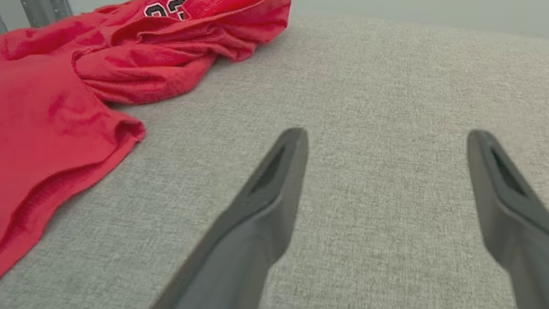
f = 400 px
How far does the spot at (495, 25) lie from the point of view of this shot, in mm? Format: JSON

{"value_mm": 625}

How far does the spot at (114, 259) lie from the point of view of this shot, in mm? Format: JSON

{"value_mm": 209}

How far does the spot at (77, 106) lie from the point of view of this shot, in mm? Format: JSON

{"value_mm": 272}

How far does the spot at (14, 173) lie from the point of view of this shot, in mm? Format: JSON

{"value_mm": 239}

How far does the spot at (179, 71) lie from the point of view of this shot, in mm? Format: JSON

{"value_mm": 293}

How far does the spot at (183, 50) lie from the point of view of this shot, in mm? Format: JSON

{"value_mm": 303}

